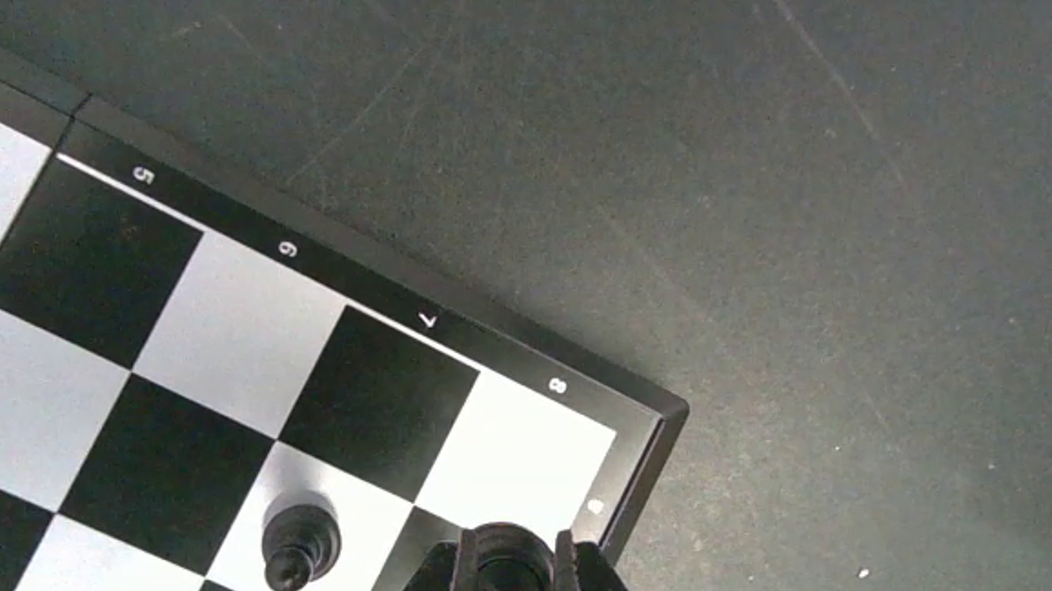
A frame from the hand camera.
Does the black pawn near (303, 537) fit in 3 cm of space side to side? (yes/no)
yes

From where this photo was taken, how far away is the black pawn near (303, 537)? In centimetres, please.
Roughly 13.7 cm.

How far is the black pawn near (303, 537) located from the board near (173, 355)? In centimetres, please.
I'd say 4.5 cm.

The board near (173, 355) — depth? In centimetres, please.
14.3 cm.

